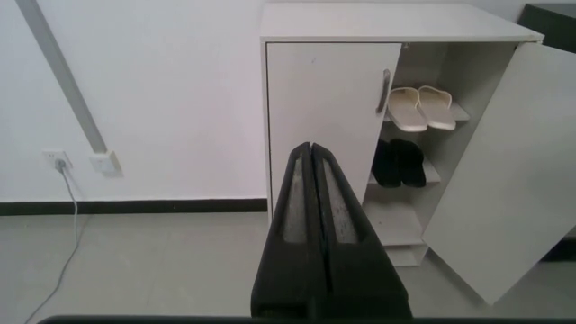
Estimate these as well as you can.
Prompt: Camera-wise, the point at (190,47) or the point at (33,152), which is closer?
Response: the point at (190,47)

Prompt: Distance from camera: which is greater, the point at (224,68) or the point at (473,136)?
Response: the point at (224,68)

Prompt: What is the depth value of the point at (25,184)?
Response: about 47.6 inches

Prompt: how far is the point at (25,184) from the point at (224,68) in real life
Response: about 39.8 inches

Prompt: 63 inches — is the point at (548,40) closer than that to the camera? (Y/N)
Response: Y

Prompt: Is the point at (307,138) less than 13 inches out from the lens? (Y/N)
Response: N

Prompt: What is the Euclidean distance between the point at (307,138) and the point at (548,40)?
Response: about 26.6 inches

